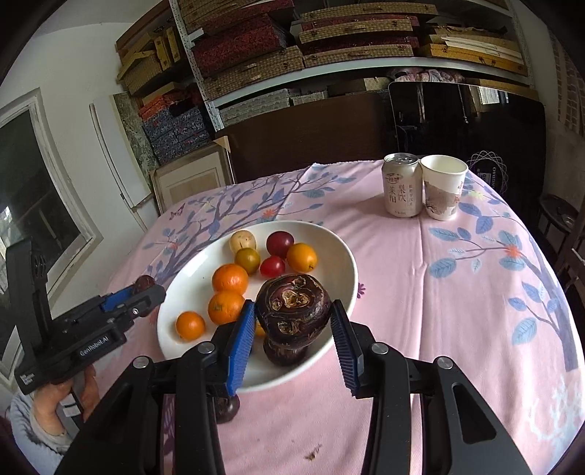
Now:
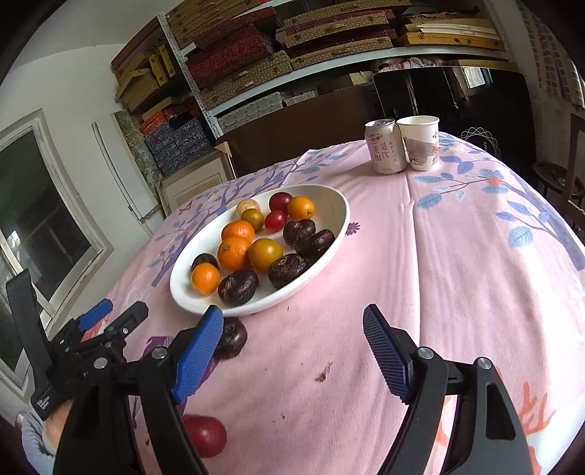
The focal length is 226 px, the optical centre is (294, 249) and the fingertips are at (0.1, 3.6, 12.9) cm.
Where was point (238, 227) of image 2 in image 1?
[231, 275]
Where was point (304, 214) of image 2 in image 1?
[305, 267]
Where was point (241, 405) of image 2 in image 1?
[235, 467]
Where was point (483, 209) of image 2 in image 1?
[496, 289]
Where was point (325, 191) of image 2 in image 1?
[331, 238]
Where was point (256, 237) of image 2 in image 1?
[250, 286]
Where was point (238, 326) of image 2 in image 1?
[231, 398]
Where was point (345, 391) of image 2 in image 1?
[331, 471]
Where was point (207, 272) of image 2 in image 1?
[193, 321]
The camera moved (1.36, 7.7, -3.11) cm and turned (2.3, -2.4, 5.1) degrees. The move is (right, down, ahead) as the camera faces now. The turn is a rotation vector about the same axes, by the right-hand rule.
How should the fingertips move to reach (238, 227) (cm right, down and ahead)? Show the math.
Same point in image 1: (231, 275)
Lens distortion: small
With the camera's turn undone = (231, 275) rotated by (-2.3, 2.4, -5.1) degrees = (244, 289)
Disparity in y = 289 - 227 = 62 px
Pixels from centre = 289 - 249 = 40 px
Depth = (focal length · move down - pixels from centre · move ahead) / disparity = (226 · 7.7 - 40 · (-3.11)) / 62 = (1740.2 - (-124.4)) / 62 = 1864.6 / 62 = 30.1 cm
Right of the camera ≈ -7.6 cm
Down from the camera ≈ -2.9 cm
Offset = (right, down, depth) - fingertips = (-7.6, -2.9, 30.1) - (0.1, 3.6, 12.9) = (-7.7, -6.5, 17.2) cm
Would closing now pinch that exact spot? no
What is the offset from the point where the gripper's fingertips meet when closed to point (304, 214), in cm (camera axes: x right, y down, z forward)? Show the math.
Same point in image 1: (305, 267)
Lens distortion: small
With the camera's turn undone = (305, 267) rotated by (-2.3, 2.4, -5.1) degrees = (317, 275)
Disparity in y = 275 - 214 = 61 px
Pixels from centre = 275 - 249 = 26 px
Depth = (focal length · move down - pixels from centre · move ahead) / disparity = (226 · 7.7 - 26 · (-3.11)) / 61 = (1740.2 - (-80.86)) / 61 = 1821.06 / 61 = 29.9 cm
Right of the camera = (x - centre x) · depth / focal length = (304 - 294) · 29.9 / 226 = 1.3 cm
Down from the camera = (y - centre y) · depth / focal length = (214 - 249) · 29.9 / 226 = -4.6 cm
Offset = (right, down, depth) - fingertips = (1.3, -4.6, 29.9) - (0.1, 3.6, 12.9) = (1.2, -8.2, 17.0) cm
Would closing now pinch that exact spot? no
